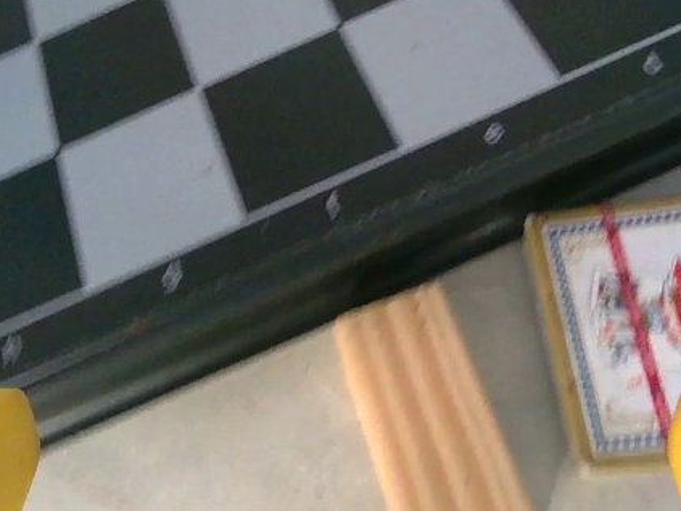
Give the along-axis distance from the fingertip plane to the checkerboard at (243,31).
10.1 centimetres.

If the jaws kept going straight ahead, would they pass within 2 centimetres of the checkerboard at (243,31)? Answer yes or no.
No.

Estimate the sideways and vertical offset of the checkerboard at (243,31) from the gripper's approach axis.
2.8 centimetres left / 3.6 centimetres up.

